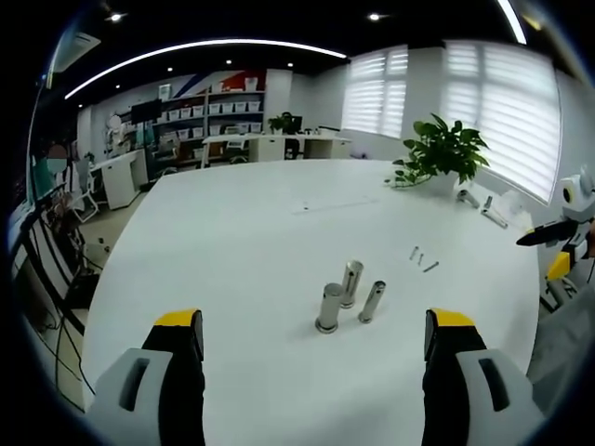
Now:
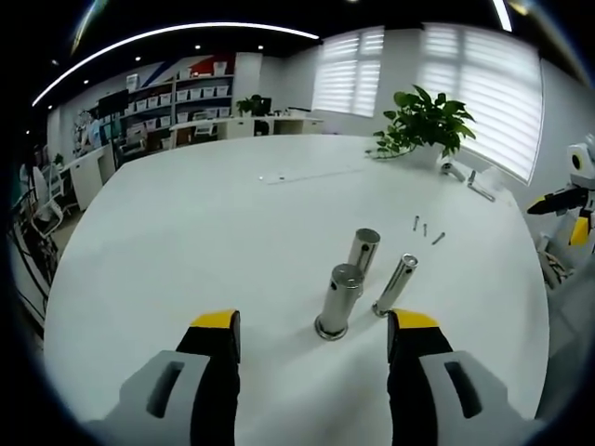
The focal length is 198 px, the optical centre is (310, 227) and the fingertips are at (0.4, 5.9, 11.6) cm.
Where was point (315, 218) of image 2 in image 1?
[328, 246]
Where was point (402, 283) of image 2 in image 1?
[376, 300]
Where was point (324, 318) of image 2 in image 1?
[321, 318]
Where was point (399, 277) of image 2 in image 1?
[373, 295]
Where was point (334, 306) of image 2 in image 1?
[327, 310]
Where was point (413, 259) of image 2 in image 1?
[383, 284]
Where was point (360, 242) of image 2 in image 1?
[348, 270]
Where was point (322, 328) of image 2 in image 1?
[320, 325]
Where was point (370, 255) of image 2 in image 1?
[356, 278]
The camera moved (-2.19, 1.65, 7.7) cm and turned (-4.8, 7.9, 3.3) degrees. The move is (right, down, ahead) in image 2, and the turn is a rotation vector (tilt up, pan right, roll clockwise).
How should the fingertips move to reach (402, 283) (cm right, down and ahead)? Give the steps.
Match in image 1: (376, 300)
Lens distortion: noticeable, but triangulation still works here
With the camera's turn undone = (376, 300) rotated by (4.8, -7.9, -3.3) degrees = (349, 277)
Parallax in x = 349 - 402 = -53 px
Pixels from centre = 349 - 310 = 39 px
Depth = (focal length · move right - pixels from centre · move ahead) / parallax = (198 · (-2.19) - 39 · 7.7) / (-53) = (-433.62 - 300.3) / (-53) = -733.92 / (-53) = 13.8 cm
Right of the camera ≈ 7.1 cm
Down from the camera ≈ 4.4 cm
Offset = (right, down, depth) - fingertips = (7.1, 4.4, 13.8) - (0.4, 5.9, 11.6) = (6.7, -1.5, 2.2) cm
Between the fingers? no
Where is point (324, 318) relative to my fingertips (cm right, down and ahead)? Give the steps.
Match in image 1: (321, 318)
Lens distortion: small
With the camera's turn undone = (321, 318) rotated by (4.8, -7.9, -3.3) degrees = (298, 299)
Parallax in x = 298 - 324 = -26 px
Pixels from centre = 298 - 310 = -12 px
Depth = (focal length · move right - pixels from centre · move ahead) / parallax = (198 · (-2.19) - (-12) · 7.7) / (-26) = (-433.62 - (-92.4)) / (-26) = -341.22 / (-26) = 13.1 cm
Right of the camera ≈ 1.0 cm
Down from the camera ≈ 6.5 cm
Offset = (right, down, depth) - fingertips = (1.0, 6.5, 13.1) - (0.4, 5.9, 11.6) = (0.6, 0.6, 1.5) cm
Between the fingers? no
